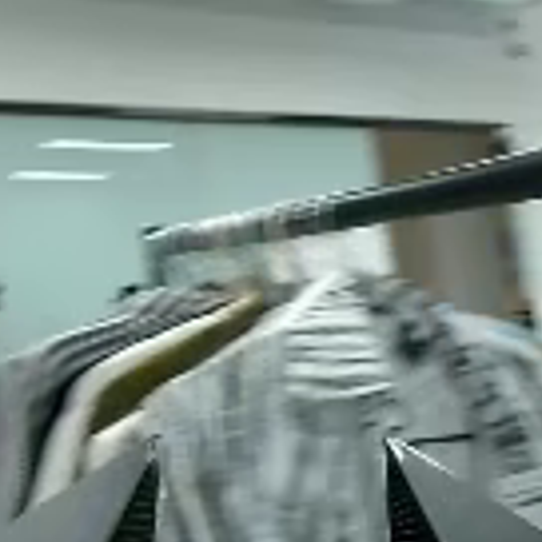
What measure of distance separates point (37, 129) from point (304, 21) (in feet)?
5.217

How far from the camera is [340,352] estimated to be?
1.917ft

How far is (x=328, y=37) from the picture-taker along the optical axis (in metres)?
4.992

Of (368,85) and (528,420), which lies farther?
(368,85)

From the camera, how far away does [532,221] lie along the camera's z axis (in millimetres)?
5329

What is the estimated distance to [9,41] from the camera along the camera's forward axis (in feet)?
13.828

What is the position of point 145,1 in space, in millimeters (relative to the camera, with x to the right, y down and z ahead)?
(-607, -1293, 4570)

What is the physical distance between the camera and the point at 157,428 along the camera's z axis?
1.921 ft

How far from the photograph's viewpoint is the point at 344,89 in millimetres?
4976

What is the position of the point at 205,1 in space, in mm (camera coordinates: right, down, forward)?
(-328, -1334, 4715)

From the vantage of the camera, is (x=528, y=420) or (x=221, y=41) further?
(x=221, y=41)

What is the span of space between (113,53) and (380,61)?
1499mm

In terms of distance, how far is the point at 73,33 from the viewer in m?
4.371

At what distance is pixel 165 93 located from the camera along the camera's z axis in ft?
14.858

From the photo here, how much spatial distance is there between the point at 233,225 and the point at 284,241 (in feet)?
0.265

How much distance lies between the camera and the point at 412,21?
17.213 ft

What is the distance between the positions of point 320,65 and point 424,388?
4.461m

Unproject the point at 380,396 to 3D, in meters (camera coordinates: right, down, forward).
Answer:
(0.071, 0.081, 0.589)

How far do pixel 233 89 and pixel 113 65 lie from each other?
0.616 meters

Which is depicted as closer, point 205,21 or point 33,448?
point 33,448

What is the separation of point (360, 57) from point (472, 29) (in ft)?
2.615
